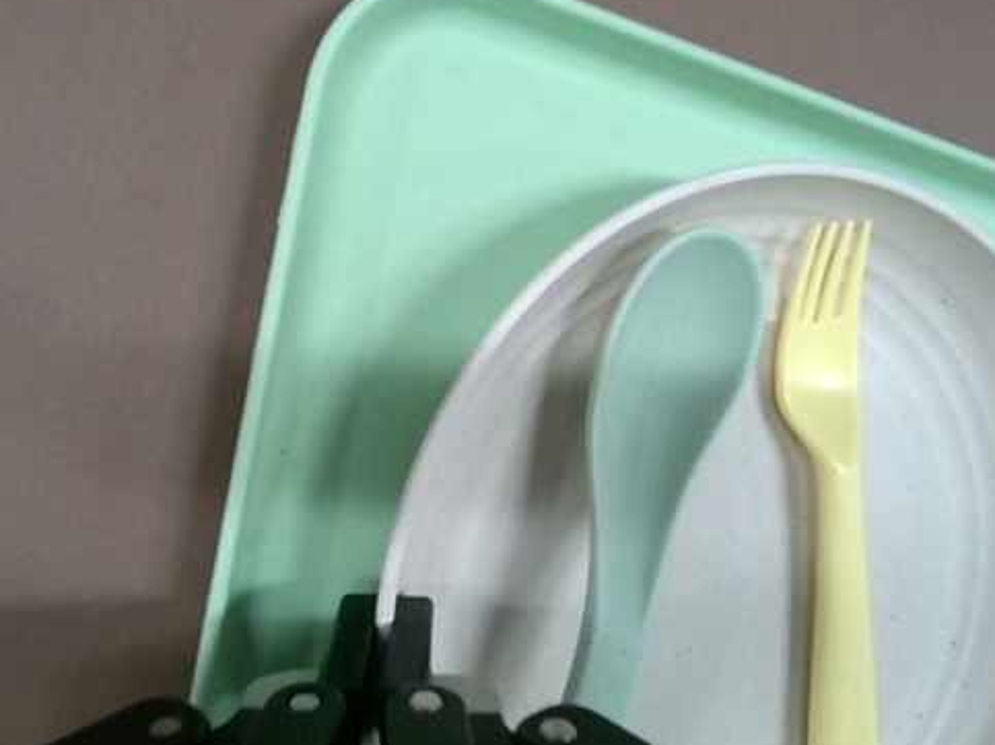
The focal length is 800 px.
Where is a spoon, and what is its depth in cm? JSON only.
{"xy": [687, 324], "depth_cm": 16.2}
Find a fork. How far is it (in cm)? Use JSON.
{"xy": [820, 322], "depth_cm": 17.1}
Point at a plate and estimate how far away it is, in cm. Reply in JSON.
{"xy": [975, 416], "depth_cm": 18.5}
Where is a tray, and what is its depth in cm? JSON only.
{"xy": [485, 116], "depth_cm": 17.1}
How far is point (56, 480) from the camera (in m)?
0.149
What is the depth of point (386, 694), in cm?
12.6
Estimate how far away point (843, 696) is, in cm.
17.7
